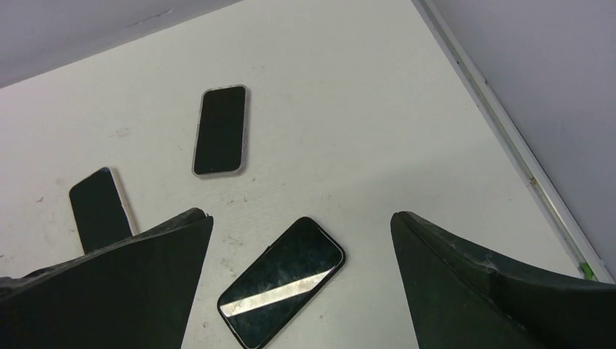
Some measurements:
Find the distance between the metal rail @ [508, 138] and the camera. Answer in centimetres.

39.5 cm

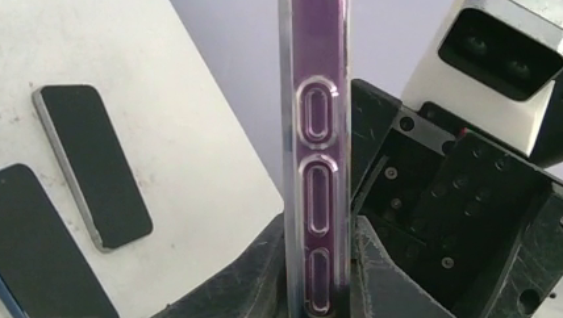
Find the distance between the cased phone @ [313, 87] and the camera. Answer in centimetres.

9.0 cm

